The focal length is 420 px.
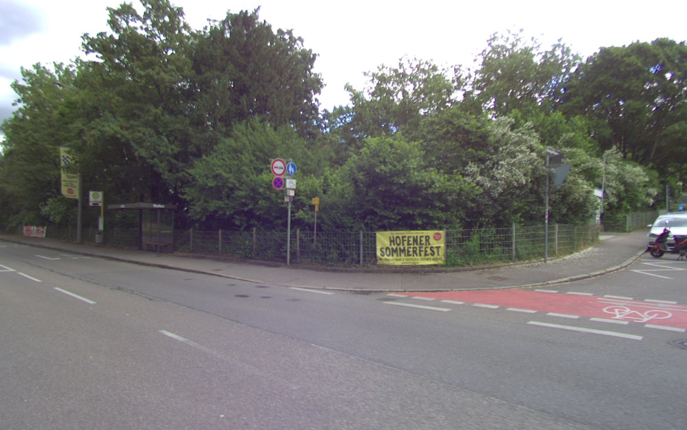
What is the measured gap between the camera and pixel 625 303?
853 centimetres

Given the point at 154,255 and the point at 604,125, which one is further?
the point at 604,125

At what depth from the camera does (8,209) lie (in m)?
48.4

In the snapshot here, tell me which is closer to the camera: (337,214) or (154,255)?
(337,214)

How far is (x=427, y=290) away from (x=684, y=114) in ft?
115

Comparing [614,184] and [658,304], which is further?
[614,184]

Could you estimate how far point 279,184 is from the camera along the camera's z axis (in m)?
14.2

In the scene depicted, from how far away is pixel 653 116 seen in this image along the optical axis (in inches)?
1683

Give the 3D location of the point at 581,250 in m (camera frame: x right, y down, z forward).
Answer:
(9.25, 1.34, 17.30)

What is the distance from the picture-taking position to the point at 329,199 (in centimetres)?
1434

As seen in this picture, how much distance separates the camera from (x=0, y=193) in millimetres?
45867

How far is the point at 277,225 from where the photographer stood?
15.5 meters

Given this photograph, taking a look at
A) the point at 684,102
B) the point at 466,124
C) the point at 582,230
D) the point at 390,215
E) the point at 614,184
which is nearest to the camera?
the point at 390,215

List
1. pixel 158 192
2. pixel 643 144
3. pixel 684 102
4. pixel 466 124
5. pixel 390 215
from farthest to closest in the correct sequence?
pixel 643 144 → pixel 684 102 → pixel 158 192 → pixel 466 124 → pixel 390 215

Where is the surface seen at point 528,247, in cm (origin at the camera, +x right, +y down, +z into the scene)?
(597, 104, 1422)

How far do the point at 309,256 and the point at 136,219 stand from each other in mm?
16715

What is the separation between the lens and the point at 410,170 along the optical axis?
1225 cm

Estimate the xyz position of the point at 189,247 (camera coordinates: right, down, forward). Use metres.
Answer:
(-7.38, 1.54, 19.83)

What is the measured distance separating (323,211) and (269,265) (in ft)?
8.80

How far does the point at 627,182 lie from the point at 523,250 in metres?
19.9

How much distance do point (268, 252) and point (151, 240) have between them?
10.7 metres

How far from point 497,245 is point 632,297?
5020 mm

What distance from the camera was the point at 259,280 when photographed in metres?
12.0
